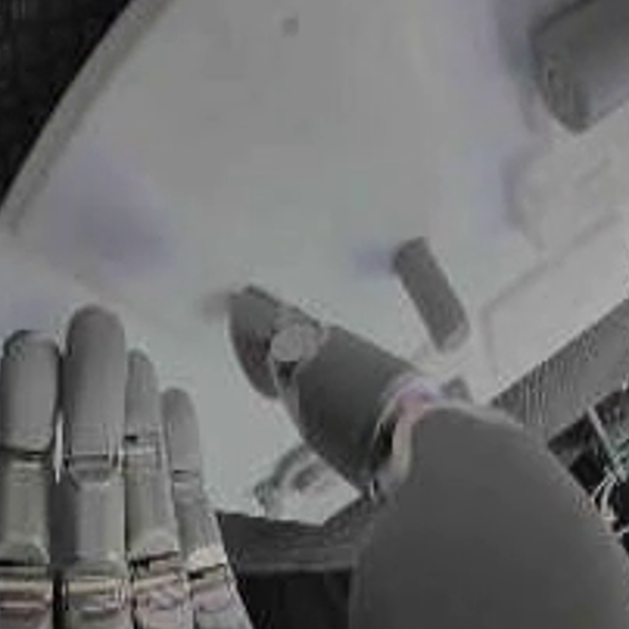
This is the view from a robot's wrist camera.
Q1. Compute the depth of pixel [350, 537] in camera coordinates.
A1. The image puts pixel [350, 537] at a depth of 21.2 inches.

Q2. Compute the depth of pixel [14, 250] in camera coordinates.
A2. The image puts pixel [14, 250] at a depth of 4.5 inches.

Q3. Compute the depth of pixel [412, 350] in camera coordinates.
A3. The image puts pixel [412, 350] at a depth of 10.1 inches.

